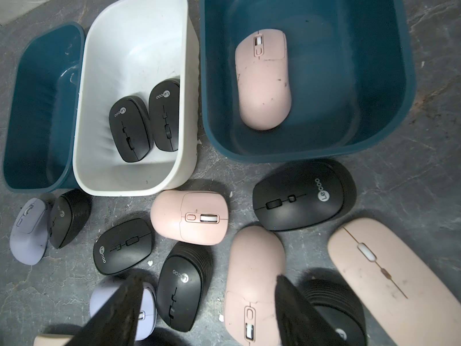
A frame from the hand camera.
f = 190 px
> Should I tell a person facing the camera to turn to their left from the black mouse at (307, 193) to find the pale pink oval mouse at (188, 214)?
no
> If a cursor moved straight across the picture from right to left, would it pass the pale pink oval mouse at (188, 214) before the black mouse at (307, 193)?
no
